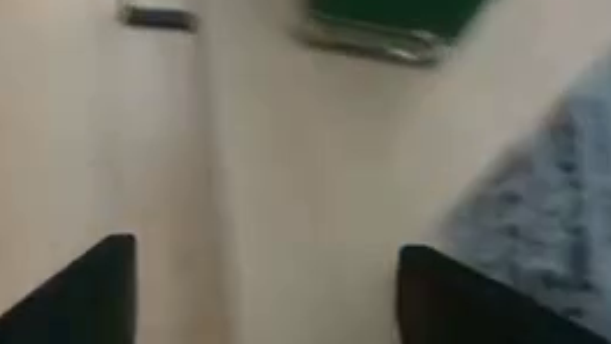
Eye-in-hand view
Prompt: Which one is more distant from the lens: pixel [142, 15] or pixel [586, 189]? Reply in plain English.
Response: The farther one is pixel [142, 15].

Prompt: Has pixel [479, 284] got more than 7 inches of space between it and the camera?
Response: No.

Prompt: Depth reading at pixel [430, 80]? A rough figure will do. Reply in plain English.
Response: Maybe 8 inches.

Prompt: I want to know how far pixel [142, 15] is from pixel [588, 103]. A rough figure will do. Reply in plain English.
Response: Around 12 inches, point to point.

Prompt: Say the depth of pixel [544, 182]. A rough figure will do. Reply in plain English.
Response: Pixel [544, 182] sits about 5 inches away.

